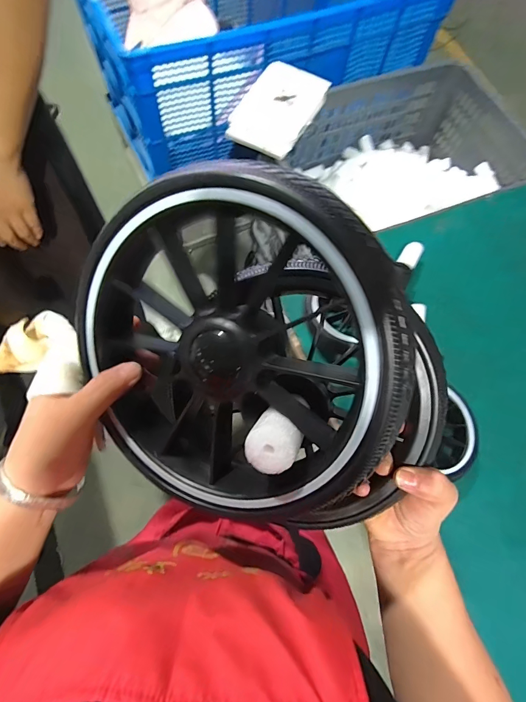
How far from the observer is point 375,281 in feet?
0.603

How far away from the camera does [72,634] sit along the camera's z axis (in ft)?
0.708

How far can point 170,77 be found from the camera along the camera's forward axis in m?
0.863

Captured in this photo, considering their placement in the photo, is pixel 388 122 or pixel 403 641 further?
pixel 388 122

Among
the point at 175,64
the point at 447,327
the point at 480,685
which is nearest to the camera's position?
the point at 480,685

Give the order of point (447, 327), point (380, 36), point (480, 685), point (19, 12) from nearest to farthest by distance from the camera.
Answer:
point (480, 685), point (19, 12), point (447, 327), point (380, 36)

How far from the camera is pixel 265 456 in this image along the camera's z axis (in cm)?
21.2

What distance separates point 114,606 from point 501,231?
85.4cm

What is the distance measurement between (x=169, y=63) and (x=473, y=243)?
2.627 feet

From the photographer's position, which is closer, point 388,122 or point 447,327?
point 447,327

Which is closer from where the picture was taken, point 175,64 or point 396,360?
point 396,360

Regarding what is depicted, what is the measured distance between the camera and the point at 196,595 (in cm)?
25.0

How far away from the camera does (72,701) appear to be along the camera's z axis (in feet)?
0.577

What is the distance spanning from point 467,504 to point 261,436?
50.8cm

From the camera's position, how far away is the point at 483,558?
529 mm

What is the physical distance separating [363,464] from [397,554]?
17.4cm

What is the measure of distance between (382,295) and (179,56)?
3.167 ft

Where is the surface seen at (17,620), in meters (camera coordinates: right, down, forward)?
(-0.170, 0.186, 0.246)

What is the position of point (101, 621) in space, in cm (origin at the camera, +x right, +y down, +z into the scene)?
(-10.0, 16.9, 22.2)

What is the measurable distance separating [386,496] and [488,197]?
2.395 ft

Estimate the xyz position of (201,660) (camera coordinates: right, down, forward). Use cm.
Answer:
(-3.6, 17.8, 20.4)

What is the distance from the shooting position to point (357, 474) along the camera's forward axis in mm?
209

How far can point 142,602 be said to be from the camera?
0.787ft
